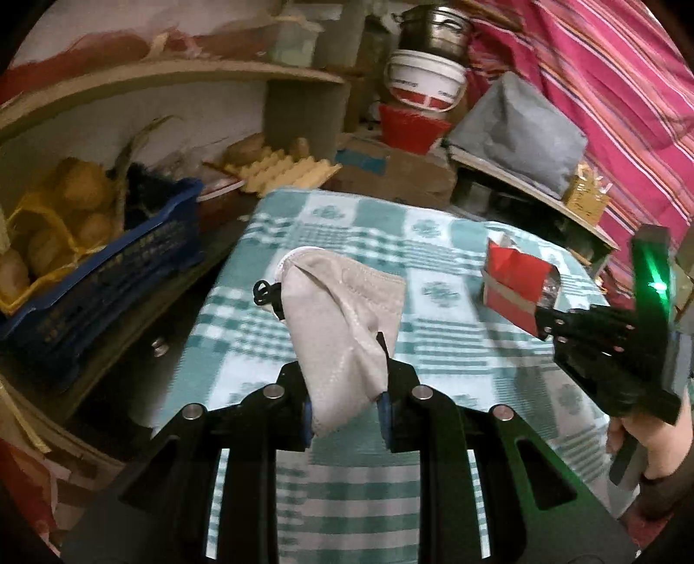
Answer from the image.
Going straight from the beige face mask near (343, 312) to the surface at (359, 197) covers 364 millimeters.
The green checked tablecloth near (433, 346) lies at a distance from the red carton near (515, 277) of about 102 millimeters.
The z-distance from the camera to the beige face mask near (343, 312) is 101 millimeters.
